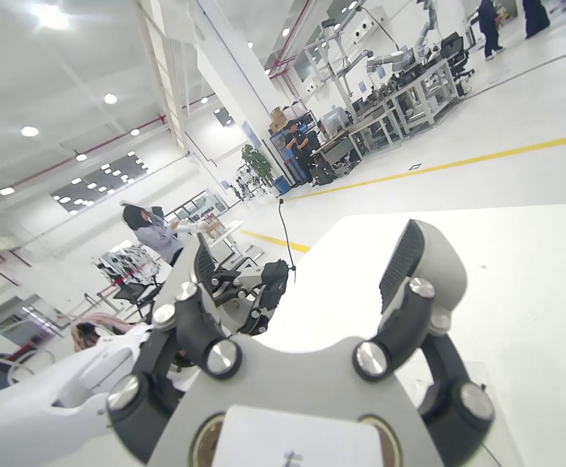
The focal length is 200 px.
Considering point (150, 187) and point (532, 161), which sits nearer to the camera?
point (532, 161)

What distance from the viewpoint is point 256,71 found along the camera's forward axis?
4495mm

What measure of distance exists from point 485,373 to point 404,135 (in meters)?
4.203

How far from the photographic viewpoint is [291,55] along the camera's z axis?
6256 mm

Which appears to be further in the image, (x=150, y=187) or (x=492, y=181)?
(x=150, y=187)

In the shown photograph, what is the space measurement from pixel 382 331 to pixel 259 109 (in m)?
5.324

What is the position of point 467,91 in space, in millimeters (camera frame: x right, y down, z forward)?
(3030, -2297, 3575)

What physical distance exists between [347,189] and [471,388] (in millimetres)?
3394

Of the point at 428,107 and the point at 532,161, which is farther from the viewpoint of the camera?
the point at 428,107

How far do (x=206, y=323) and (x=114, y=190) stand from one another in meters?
7.931

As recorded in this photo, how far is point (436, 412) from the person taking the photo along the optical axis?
0.205 feet

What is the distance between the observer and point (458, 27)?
4278mm

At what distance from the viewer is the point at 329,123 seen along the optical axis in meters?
4.197

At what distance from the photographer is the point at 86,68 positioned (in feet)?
12.409

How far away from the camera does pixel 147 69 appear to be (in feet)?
14.980

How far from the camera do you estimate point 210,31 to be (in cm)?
391.1

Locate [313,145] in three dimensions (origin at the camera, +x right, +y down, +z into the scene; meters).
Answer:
(0.315, -1.668, 4.514)
